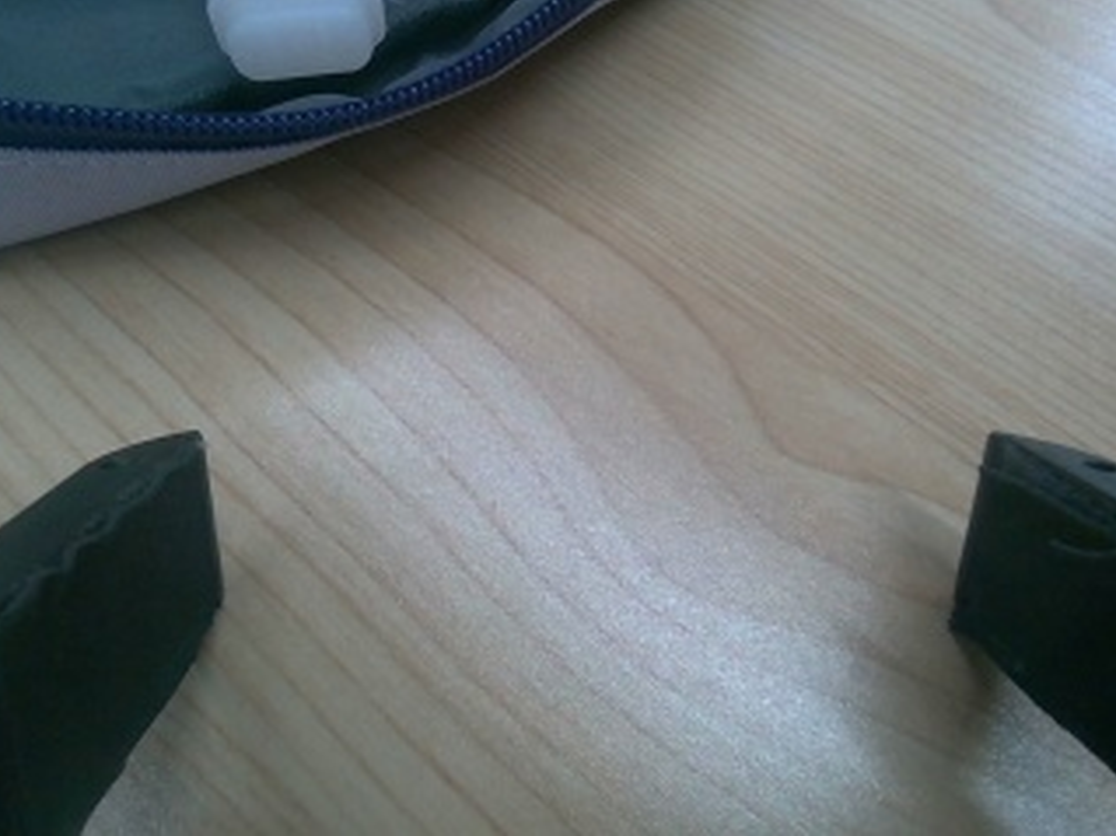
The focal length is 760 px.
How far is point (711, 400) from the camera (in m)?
0.108
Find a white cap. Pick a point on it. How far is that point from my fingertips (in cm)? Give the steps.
Where the fingertips would meet: at (579, 459), depth ≈ 11.2 cm
White cap: at (295, 33), depth ≈ 10.7 cm
Ahead = object depth - fingertip depth = 10.7 - 11.2 = -0.5 cm
Right of the fingertips ≈ -4.1 cm
Down from the fingertips ≈ -6.1 cm
Distance = sqrt(ahead^2 + right^2 + down^2) = sqrt((-0.5)^2 + (-4.1)^2 + (-6.1)^2) = 7.4 cm
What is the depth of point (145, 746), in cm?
8.7
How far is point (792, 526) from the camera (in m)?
0.100
